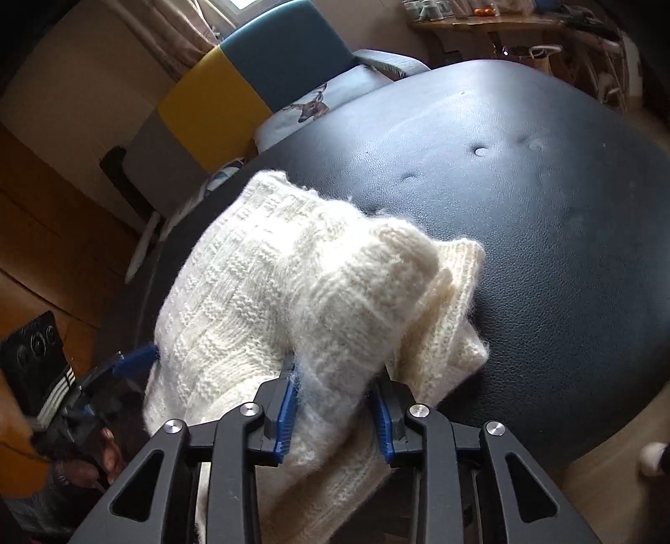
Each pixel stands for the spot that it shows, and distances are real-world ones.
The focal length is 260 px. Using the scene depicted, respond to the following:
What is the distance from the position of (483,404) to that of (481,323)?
4.1 centimetres

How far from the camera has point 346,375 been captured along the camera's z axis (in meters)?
0.088

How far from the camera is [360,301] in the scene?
0.085m

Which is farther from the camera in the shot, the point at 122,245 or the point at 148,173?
the point at 122,245

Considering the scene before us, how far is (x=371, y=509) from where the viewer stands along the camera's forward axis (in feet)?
0.313

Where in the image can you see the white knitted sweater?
[268, 293]

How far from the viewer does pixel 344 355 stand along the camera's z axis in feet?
0.287

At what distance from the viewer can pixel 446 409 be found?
10.5 cm

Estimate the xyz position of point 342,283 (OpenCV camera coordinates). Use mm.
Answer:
(3, -2, 86)

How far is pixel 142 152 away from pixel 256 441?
1206 millimetres

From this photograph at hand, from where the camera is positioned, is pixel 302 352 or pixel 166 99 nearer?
pixel 302 352

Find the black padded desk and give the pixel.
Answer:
[524, 218]

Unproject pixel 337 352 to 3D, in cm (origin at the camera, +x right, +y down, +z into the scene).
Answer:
(0.1, 2.2, 8.8)

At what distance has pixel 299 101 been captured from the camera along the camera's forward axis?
0.611m

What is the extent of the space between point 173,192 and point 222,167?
31.9cm

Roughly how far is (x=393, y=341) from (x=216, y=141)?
3.325 ft

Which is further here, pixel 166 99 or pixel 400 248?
pixel 166 99

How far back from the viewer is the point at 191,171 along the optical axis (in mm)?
854

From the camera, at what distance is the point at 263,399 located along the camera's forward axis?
0.086 m
